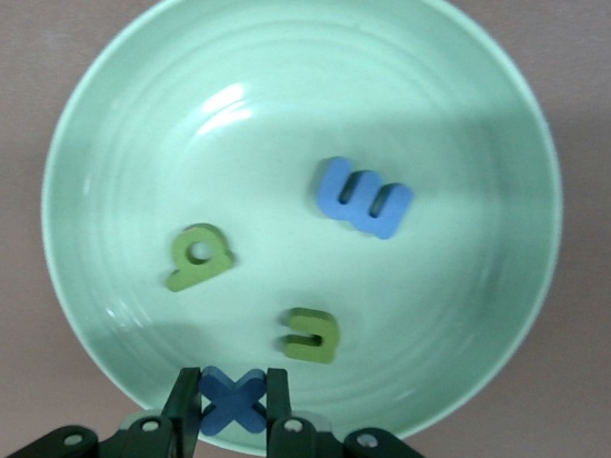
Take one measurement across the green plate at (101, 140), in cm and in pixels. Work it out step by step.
Actual span ≈ 19.5 cm
Opposite edges: (41, 206), (561, 206)
Apparent span = 561 - 41 = 520 px
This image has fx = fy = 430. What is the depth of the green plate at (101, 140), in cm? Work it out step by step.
Depth = focal length × actual span / apparent span = 430 × 19.5 / 520 = 16.1 cm
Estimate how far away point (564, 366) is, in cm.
20.8
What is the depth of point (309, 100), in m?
0.173
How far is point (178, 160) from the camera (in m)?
0.184
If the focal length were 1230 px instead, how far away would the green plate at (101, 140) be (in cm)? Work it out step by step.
Depth = focal length × actual span / apparent span = 1230 × 19.5 / 520 = 46.1 cm
